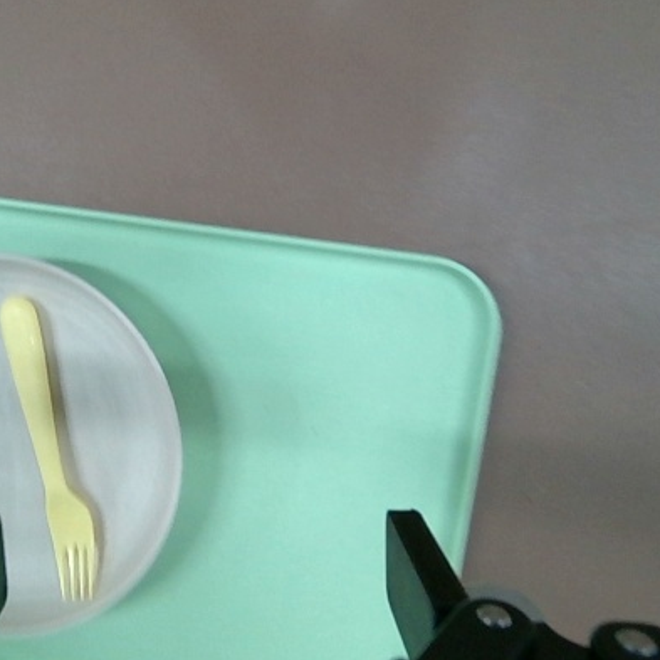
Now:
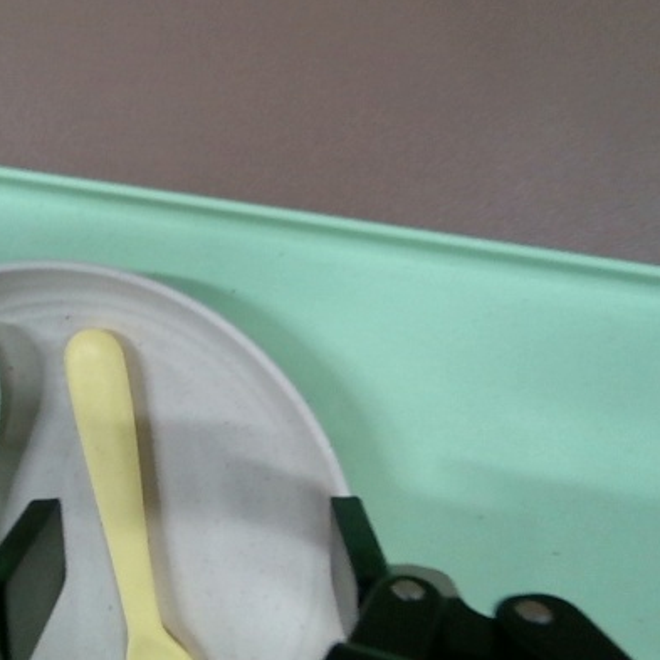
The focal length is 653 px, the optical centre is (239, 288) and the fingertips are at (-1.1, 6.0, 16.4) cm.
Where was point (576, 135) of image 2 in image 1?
[321, 163]
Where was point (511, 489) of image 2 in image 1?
[284, 390]
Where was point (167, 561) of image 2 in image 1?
[69, 445]
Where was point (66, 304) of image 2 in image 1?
out of view
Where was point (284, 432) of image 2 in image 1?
[138, 358]
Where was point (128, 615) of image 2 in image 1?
[45, 480]
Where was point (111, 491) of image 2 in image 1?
[31, 403]
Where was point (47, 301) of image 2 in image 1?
out of view
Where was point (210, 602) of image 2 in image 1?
[98, 469]
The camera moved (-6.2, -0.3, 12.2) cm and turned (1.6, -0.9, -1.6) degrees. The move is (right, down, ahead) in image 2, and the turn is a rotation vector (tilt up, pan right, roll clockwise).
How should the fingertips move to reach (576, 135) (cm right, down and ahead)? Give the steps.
Same point in image 1: (321, 163)
Lens distortion: small
Corrected for the turn = (321, 163) rotated by (-1.6, 0.9, 1.6) degrees = (334, 184)
Shift in x = 334 - 576 = -242 px
Pixels from centre = 334 - 239 = 95 px
Depth = (focal length × move right - pixels from centre × move ahead) / shift = (653 × (-6.2) - 95 × 12.2) / (-242) = (-4048.6 - 1159) / (-242) = -5207.6 / (-242) = 21.5 cm
Right of the camera = (x - centre x) × depth / focal length = (576 - 239) × 21.5 / 653 = 11.1 cm
Down from the camera = (y - centre y) × depth / focal length = (135 - 288) × 21.5 / 653 = -5.0 cm
Offset = (right, down, depth) - fingertips = (11.1, -5.0, 21.5) - (-1.1, 6.0, 16.4) = (12.2, -11.0, 5.1) cm
Would the fingertips close on that exact spot? no
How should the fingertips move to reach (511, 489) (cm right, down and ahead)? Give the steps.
Same point in image 1: (284, 390)
Lens distortion: small
Corrected for the turn = (284, 390) rotated by (-1.6, 0.9, 1.6) degrees = (291, 410)
Shift in x = 291 - 511 = -220 px
Pixels from centre = 291 - 239 = 52 px
Depth = (focal length × move right - pixels from centre × move ahead) / shift = (653 × (-6.2) - 52 × 12.2) / (-220) = (-4048.6 - 634.4) / (-220) = -4683 / (-220) = 21.3 cm
Right of the camera = (x - centre x) × depth / focal length = (511 - 239) × 21.3 / 653 = 8.9 cm
Down from the camera = (y - centre y) × depth / focal length = (489 - 288) × 21.3 / 653 = 6.6 cm
Offset = (right, down, depth) - fingertips = (8.9, 6.6, 21.3) - (-1.1, 6.0, 16.4) = (10.0, 0.6, 4.9) cm
Would the fingertips close on that exact spot? no
